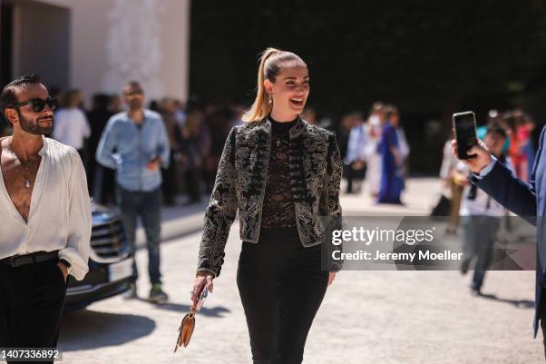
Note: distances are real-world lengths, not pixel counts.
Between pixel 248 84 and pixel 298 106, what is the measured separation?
98.4 ft

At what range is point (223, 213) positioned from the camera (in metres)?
4.55

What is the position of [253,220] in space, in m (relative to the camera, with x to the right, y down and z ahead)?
(-0.09, 0.18, 4.38)

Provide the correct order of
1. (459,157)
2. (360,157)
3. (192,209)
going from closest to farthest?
(459,157) < (192,209) < (360,157)

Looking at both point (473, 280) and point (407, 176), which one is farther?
point (407, 176)

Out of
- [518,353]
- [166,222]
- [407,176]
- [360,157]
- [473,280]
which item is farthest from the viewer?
[407,176]

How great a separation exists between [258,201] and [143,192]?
459 centimetres

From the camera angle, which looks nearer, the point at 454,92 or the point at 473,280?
the point at 473,280

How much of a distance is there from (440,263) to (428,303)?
4149 mm

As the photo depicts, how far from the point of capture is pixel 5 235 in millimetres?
4529

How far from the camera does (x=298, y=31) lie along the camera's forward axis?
32874mm

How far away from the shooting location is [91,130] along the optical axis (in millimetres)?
15728

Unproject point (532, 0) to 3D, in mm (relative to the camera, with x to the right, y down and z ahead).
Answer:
(8830, -6164, 31749)

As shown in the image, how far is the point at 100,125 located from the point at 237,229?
3112 mm

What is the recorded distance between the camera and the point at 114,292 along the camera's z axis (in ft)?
25.3

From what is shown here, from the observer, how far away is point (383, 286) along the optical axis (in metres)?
9.95

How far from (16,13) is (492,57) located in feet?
59.4

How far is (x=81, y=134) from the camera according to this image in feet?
46.7

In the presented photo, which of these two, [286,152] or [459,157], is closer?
[459,157]

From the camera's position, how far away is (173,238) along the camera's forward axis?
13.6 metres

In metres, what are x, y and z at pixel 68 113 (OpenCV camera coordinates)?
(-3.07, -1.02, 14.02)

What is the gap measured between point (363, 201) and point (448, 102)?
15.3 m

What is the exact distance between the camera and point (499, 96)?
39642 millimetres
